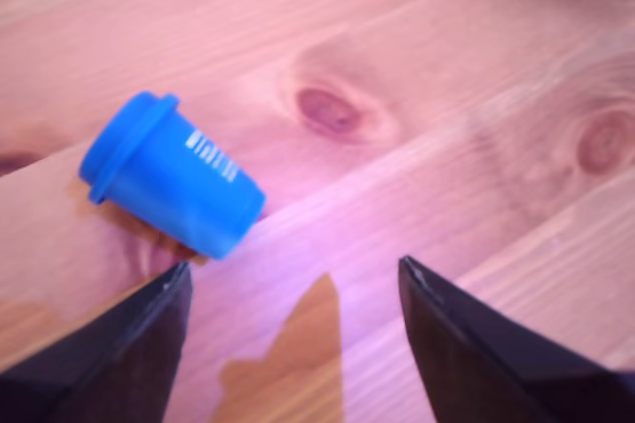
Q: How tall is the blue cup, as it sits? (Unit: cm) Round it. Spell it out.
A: four centimetres
